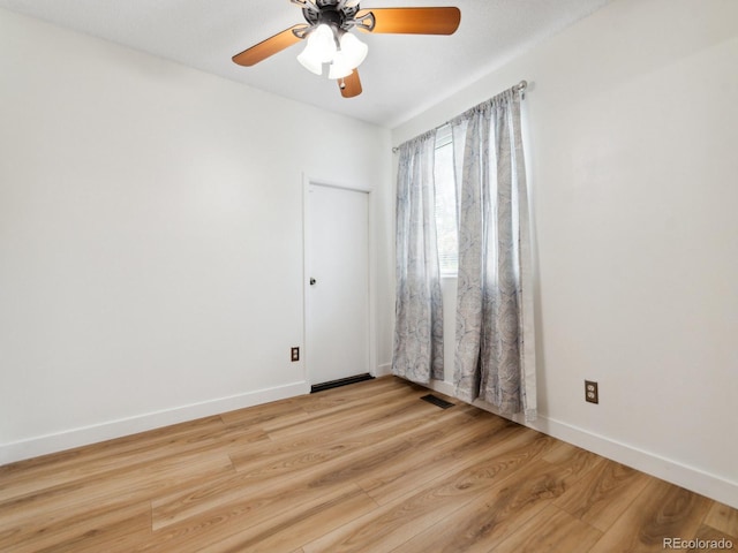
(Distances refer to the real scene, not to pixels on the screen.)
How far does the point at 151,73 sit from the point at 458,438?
3.28m

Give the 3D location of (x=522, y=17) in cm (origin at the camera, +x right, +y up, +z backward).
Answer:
(93, 157, -191)

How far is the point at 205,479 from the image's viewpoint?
1654mm

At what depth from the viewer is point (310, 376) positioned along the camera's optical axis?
2.95 meters

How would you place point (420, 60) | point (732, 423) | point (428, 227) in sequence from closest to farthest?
point (732, 423), point (420, 60), point (428, 227)

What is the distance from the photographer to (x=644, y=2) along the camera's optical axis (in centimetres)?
169

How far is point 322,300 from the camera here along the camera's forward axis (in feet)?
10.00

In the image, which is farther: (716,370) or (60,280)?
(60,280)

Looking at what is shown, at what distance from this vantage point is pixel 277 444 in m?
2.00

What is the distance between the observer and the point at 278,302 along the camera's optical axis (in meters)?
2.73

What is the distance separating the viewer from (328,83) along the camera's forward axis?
2.55m

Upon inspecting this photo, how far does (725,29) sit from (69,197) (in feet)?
11.8

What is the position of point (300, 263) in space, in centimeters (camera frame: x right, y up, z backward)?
(-62, 12, -285)

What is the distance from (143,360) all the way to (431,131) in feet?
9.59

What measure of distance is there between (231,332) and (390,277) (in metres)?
1.68

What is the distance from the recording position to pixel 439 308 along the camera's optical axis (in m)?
2.85

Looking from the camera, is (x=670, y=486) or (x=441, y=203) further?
(x=441, y=203)

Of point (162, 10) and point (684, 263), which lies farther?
point (162, 10)

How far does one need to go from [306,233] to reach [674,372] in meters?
2.61

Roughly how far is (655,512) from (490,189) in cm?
196

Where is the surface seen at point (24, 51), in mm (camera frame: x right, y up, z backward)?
(-2044, 1339, -1873)

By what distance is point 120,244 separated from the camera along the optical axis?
2111 mm

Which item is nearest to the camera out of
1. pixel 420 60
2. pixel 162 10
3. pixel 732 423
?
pixel 732 423
